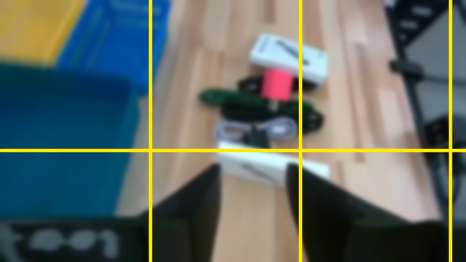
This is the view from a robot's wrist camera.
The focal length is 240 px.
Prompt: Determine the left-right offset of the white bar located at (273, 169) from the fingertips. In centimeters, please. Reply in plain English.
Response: Just about 2.9 centimetres right.

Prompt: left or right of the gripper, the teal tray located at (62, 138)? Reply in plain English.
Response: Confirmed: left.

